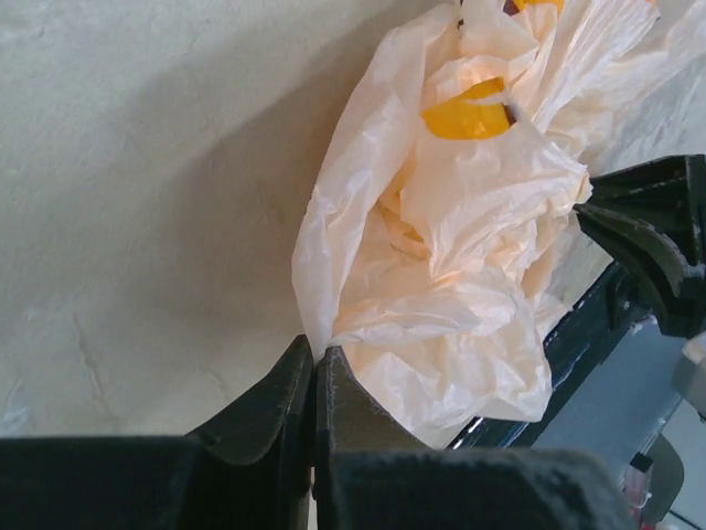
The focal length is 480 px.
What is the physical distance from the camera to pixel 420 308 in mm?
156

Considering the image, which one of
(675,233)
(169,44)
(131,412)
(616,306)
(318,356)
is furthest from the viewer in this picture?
(616,306)

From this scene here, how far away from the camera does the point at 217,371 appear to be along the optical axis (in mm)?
206

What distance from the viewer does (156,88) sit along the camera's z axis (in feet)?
0.503

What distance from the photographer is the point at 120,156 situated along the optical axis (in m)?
0.152

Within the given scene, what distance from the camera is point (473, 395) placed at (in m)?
0.188

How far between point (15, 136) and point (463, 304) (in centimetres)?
14.9

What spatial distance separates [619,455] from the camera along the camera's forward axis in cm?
73.0

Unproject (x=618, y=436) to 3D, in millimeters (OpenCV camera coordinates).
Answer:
(384, 249, 686)

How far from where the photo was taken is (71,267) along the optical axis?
0.153 meters

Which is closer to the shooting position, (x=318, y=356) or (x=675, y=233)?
(x=318, y=356)

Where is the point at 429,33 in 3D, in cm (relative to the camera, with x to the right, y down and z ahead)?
(2.8, -8.4, 17.2)

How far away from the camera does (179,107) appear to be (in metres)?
0.160

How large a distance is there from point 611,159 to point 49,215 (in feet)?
1.316

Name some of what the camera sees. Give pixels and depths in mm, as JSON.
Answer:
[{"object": "bag", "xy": [453, 221], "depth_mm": 167}]

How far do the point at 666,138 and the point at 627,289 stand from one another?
15.1cm

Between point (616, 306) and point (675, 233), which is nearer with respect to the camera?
point (675, 233)

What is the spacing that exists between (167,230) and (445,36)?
0.125 m
